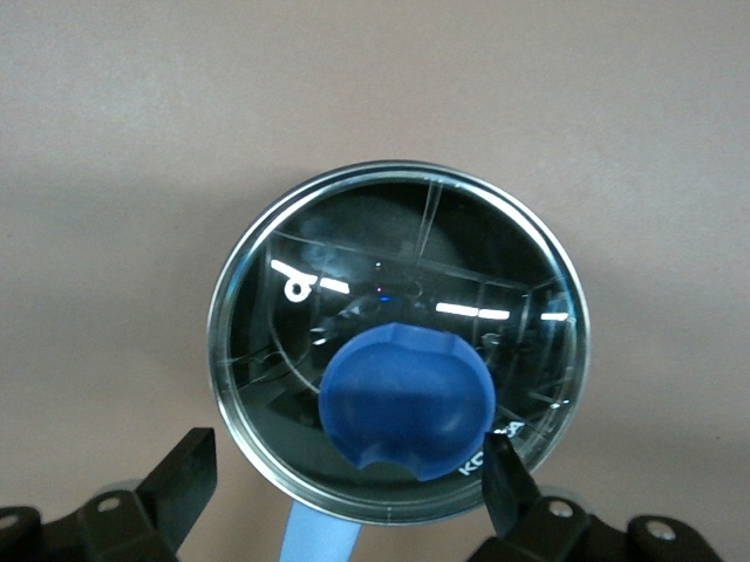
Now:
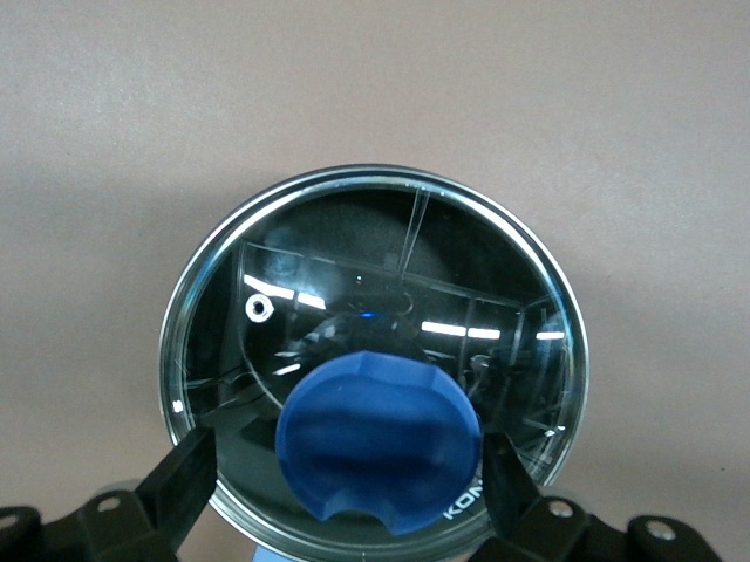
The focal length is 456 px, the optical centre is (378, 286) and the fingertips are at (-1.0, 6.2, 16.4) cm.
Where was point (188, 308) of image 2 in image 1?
[231, 293]
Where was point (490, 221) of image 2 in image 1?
[499, 210]
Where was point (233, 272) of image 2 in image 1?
[263, 259]
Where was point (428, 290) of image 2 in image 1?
[442, 275]
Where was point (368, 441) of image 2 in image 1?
[397, 401]
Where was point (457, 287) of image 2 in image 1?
[469, 272]
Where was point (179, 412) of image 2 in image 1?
[226, 385]
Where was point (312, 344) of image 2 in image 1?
[342, 321]
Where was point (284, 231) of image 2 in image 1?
[315, 221]
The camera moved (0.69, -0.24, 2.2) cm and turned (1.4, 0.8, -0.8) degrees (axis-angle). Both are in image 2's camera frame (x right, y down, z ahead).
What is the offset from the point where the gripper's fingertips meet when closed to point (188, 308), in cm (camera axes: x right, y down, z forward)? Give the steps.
Match in image 1: (231, 293)
Lens distortion: small
Corrected for the turn = (231, 293) rotated by (-1.4, -0.8, 0.8) degrees = (224, 302)
Parallax in x = 224 − 188 = 36 px
Pixels from centre = 224 − 378 = -154 px
Depth = (focal length × move right − pixels from centre × move ahead) ÷ parallax = (456 × 0.69 − (-154) × 2.2) ÷ 36 = (314.64 − (-338.8)) ÷ 36 = 653.44 ÷ 36 = 18.2 cm
Right of the camera = (x − centre x) × depth ÷ focal length = (188 − 378) × 18.2 ÷ 456 = -7.6 cm
Down from the camera = (y − centre y) × depth ÷ focal length = (308 − 286) × 18.2 ÷ 456 = 0.9 cm
Offset = (right, down, depth) − fingertips = (-7.6, 0.9, 18.2) − (-1.0, 6.2, 16.4) = (-6.6, -5.3, 1.8) cm
Between the fingers? no
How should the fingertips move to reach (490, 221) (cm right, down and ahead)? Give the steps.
Match in image 1: (499, 210)
Lens distortion: small
Corrected for the turn = (499, 210) rotated by (-1.4, -0.8, 0.8) degrees = (493, 223)
Parallax in x = 493 − 490 = 3 px, too small to triangulate
Depth ≈ 18.0 cm
Right of the camera = (x − centre x) × depth ÷ focal length = (490 − 378) × 18.0 ÷ 456 = 4.4 cm
Down from the camera = (y − centre y) × depth ÷ focal length = (221 − 286) × 18.0 ÷ 456 = -2.6 cm
Offset = (right, down, depth) − fingertips = (4.4, -2.6, 18.0) − (-1.0, 6.2, 16.4) = (5.4, -8.8, 1.6) cm
Between the fingers? no
